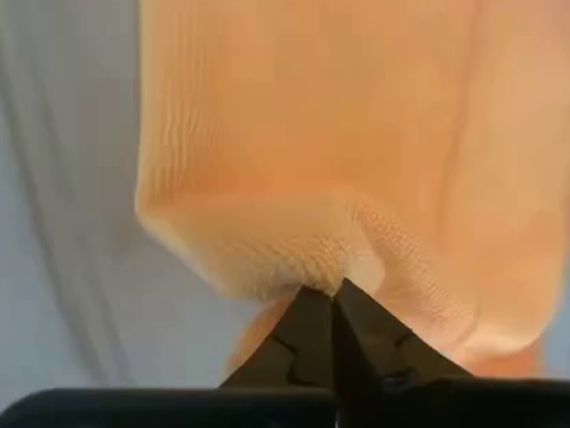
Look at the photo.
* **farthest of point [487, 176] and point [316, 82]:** point [487, 176]
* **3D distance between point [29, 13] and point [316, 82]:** 8.9 centimetres
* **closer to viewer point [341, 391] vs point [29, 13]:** point [341, 391]
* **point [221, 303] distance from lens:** 16.3 centimetres
